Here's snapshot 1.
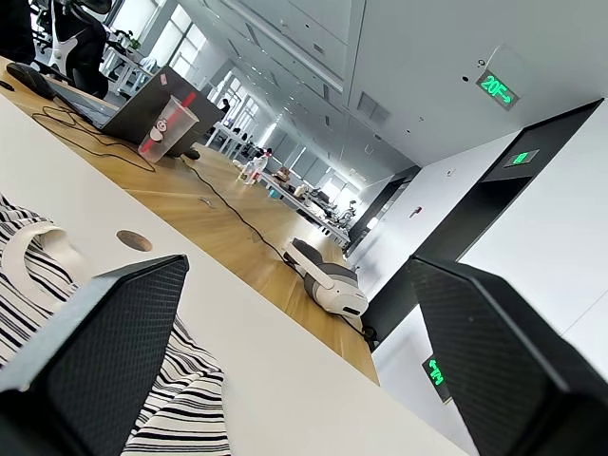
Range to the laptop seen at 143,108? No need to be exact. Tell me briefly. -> Close to 73cm.
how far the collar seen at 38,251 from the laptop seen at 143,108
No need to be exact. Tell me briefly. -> Around 60cm.
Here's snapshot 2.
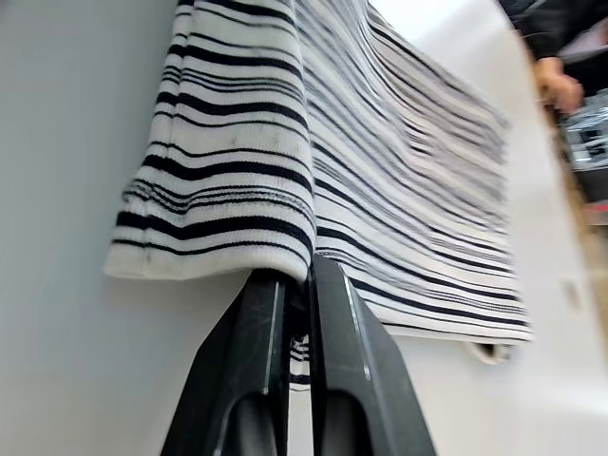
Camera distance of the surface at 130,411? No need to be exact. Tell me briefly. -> Roughly 9cm from the viewpoint.
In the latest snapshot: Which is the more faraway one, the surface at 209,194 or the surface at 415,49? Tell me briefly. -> My answer is the surface at 415,49.
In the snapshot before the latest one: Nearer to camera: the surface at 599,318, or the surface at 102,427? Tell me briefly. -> The surface at 102,427 is nearer the lens.
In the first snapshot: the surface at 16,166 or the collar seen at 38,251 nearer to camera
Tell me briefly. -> It's the collar seen at 38,251.
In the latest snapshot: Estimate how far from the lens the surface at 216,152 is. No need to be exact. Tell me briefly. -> 9cm from the camera.
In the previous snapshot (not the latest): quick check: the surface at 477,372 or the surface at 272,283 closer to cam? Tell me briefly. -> The surface at 477,372 is in front.
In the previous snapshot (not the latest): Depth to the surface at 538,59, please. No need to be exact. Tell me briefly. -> Depth: 190cm.
